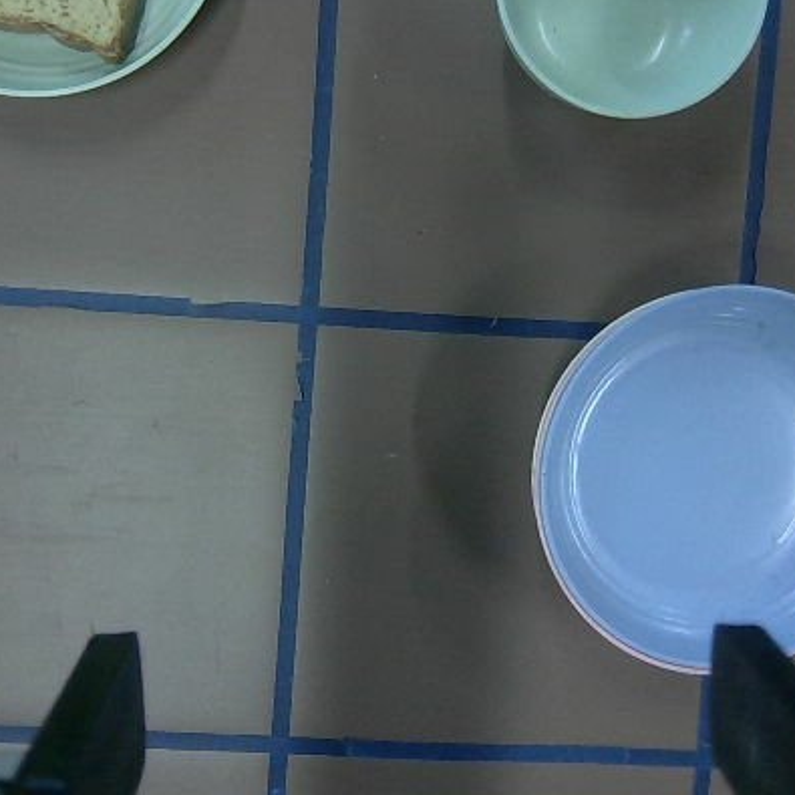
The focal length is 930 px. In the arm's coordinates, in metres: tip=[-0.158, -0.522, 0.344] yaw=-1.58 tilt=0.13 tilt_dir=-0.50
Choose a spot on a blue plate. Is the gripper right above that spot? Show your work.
Blue plate: at (725, 443)
Going straight down, the gripper lands at: (338, 419)
Gap right in the picture ~ 0.213 m
Gap up in the picture ~ -0.018 m
Picture right, in the arm's axes = (cos(yaw), sin(yaw)) = (cos(-1.58), sin(-1.58)) = (-0.009, -1.000)
Picture up, in the arm's axes = (-sin(yaw), cos(yaw)) = (1.000, -0.009)
Move = gap right * picture right + gap up * picture up = 0.213 * (-0.009, -1.000) + (-0.018) * (1.000, -0.009) = (-0.020, -0.213) m
Goal = tip + move = (-0.158, -0.522) + (-0.020, -0.213) = (-0.178, -0.735) m
Distance to move = sqrt((-0.020)**2 + (-0.213)**2) = 0.214 m
Lined up (within 0.02 m)? 0.214 >= 0.02, so no
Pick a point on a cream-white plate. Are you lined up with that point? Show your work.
Cream-white plate: at (1, 61)
Going straight down, the gripper lands at: (338, 419)
Gap right in the picture ~ -0.173 m
Gap up in the picture ~ 0.192 m
Picture right, in the arm's axes = (cos(yaw), sin(yaw)) = (cos(-1.58), sin(-1.58)) = (-0.009, -1.000)
Picture up, in the arm's axes = (-sin(yaw), cos(yaw)) = (1.000, -0.009)
Move = gap right * picture right + gap up * picture up = -0.173 * (-0.009, -1.000) + 0.192 * (1.000, -0.009) = (0.194, 0.171) m
Goal = tip + move = (-0.158, -0.522) + (0.194, 0.171) = (0.036, -0.351) m
Distance to move = sqrt(0.194**2 + 0.171**2) = 0.259 m
Lined up (within 0.02 m)? 0.259 >= 0.02, so no
